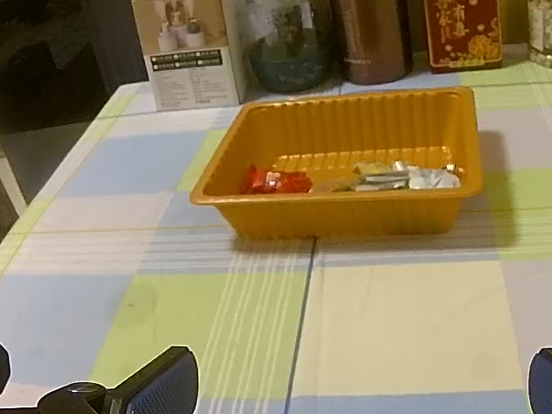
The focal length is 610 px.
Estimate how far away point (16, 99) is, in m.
1.083
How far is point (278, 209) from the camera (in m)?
0.566
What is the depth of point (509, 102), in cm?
77.9
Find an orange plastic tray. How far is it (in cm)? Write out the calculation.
Pixel: (341, 221)
Edges: (201, 175), (480, 158)
Span in pixels = sqrt((480 - 201)^2 + (175 - 158)^2) = 280 px
True span ≈ 27.2 cm
Depth = focal length * true span / span in pixels = 610 * 27.2 / 280 = 59.3 cm
